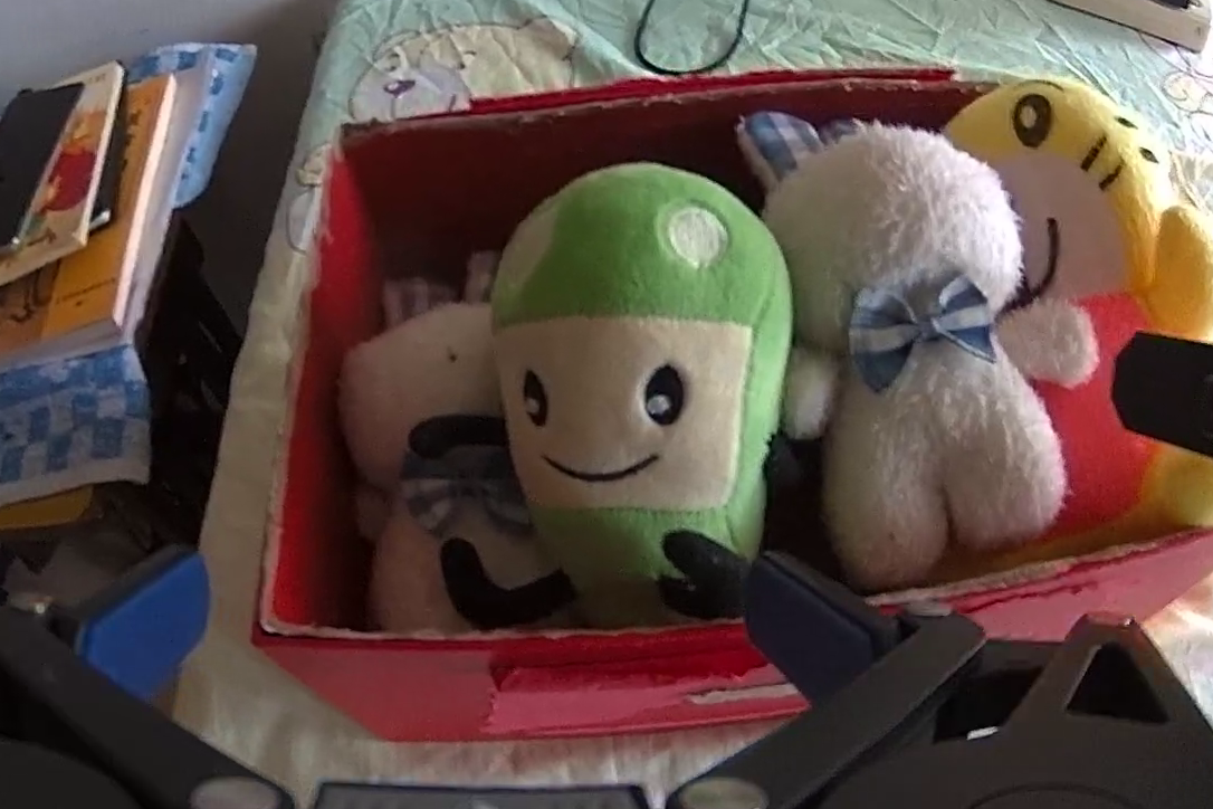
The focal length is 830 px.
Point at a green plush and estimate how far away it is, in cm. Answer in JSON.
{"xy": [639, 295], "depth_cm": 18.0}
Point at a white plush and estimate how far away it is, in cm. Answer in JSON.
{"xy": [944, 457], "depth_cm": 18.4}
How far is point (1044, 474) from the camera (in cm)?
17.4
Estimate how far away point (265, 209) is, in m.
0.859
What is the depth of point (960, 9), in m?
0.496
